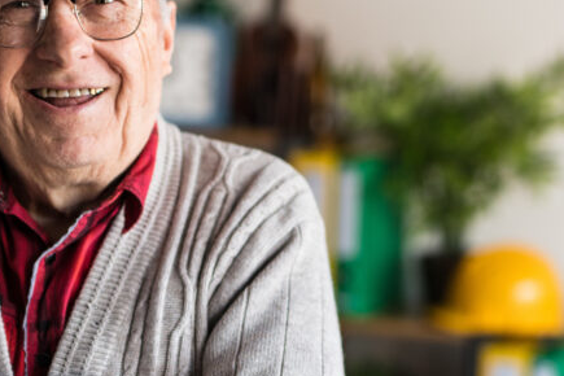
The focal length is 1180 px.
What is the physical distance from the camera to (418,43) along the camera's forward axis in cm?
335

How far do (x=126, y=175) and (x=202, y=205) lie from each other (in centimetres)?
10

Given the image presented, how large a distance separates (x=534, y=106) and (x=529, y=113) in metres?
0.02

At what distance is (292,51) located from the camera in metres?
3.31

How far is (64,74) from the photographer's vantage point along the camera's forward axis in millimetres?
1355

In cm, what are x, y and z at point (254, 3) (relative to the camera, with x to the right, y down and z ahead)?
(-8, -54, 352)

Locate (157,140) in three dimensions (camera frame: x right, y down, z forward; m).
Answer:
(-0.16, -0.06, 1.49)

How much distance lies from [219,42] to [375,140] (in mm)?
525

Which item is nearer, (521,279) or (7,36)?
(7,36)

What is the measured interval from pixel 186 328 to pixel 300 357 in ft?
0.46

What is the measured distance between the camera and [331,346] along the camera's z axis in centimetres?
137

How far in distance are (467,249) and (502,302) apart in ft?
0.98

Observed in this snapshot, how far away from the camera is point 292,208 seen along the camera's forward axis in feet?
4.73

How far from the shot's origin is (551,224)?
3.23 metres

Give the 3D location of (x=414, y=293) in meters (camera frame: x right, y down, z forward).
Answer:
(0.38, 0.30, 3.37)

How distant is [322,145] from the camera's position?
3279 mm

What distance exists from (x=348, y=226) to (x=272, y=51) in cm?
57

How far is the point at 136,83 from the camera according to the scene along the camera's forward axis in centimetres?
141

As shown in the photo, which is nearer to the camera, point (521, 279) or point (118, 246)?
point (118, 246)

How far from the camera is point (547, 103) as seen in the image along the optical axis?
309 centimetres
